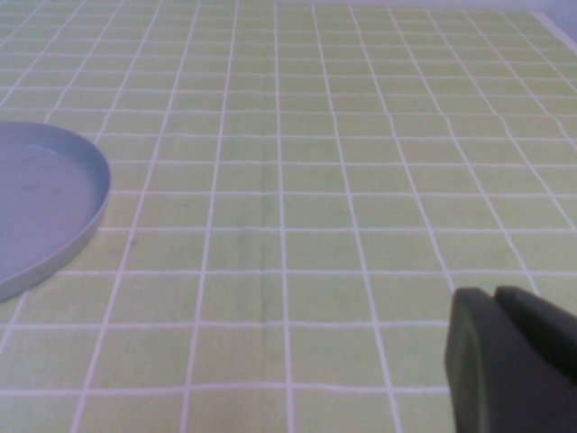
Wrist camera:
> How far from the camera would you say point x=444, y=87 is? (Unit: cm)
Approx. 56.0 cm
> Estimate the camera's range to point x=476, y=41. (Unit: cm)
Approx. 66.1 cm
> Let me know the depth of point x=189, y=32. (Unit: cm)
Approx. 64.7 cm
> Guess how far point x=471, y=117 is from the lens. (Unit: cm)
Approx. 51.2 cm
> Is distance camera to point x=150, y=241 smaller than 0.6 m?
Yep
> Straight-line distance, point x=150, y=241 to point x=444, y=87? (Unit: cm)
Approx. 35.4 cm
